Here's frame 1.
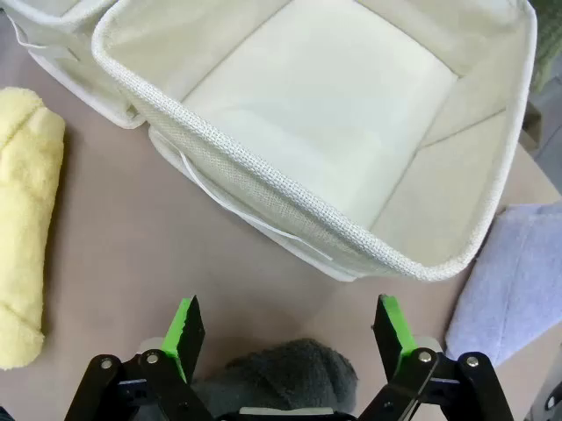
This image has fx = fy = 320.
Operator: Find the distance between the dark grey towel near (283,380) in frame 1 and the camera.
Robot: 17.5 centimeters.
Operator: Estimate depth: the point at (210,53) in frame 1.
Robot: 24.3 centimeters.
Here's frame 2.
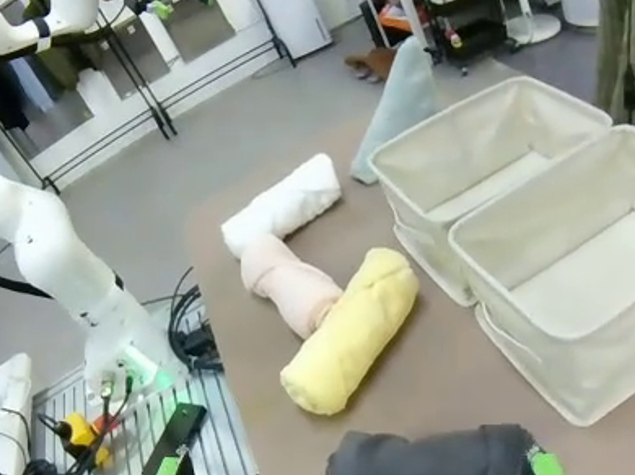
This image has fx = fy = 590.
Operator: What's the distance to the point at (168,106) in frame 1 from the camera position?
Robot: 12.2 centimeters.
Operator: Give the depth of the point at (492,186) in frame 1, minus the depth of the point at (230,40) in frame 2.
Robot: -419.1 centimeters.
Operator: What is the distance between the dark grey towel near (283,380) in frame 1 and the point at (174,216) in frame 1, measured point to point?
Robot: 15.0 centimeters.
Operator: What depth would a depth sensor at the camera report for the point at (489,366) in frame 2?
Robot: 64.3 centimeters.
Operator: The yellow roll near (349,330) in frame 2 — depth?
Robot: 67.3 centimeters.
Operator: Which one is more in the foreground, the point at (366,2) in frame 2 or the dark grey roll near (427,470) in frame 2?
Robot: The dark grey roll near (427,470) in frame 2.
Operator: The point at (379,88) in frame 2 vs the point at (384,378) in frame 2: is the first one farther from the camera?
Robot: Yep.
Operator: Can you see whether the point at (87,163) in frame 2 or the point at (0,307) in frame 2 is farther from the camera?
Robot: The point at (87,163) in frame 2.
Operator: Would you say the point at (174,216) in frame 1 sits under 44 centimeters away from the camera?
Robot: Yep.
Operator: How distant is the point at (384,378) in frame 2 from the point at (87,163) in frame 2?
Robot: 430.7 centimeters.
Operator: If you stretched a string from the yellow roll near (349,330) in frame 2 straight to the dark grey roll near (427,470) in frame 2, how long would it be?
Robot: 21.4 centimeters.
